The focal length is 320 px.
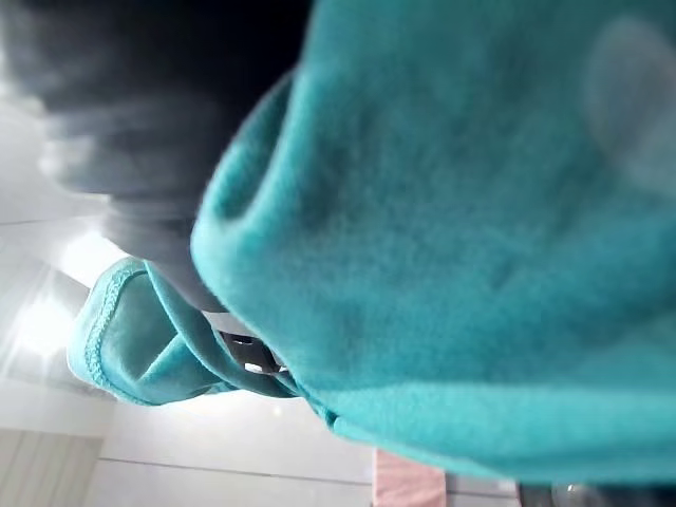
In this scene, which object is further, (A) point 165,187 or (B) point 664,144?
(A) point 165,187

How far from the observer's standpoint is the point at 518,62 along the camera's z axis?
4.1cm

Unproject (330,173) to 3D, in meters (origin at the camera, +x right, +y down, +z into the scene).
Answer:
(0.000, -0.015, 0.050)

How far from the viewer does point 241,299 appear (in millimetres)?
61

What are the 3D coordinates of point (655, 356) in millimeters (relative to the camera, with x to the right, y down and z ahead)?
(48, 13, 45)

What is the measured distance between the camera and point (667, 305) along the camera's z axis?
4.4cm

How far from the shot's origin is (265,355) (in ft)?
0.352

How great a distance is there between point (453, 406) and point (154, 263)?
80 mm

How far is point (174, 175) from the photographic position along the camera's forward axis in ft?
0.198

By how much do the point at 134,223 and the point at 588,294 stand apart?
9.0 centimetres

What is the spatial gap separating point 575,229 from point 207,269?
6.0 cm

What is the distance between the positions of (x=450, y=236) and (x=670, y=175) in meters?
0.029

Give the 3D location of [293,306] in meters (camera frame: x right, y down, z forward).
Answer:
(-0.007, 0.008, 0.062)

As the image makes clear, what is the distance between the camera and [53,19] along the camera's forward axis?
1.68 inches

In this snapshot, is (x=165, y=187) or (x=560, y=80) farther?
(x=165, y=187)

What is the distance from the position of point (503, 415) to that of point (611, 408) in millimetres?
16

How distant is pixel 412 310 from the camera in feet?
0.180

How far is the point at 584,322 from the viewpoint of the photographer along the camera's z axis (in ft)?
0.160

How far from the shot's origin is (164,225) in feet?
0.240

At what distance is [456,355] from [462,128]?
0.037 m
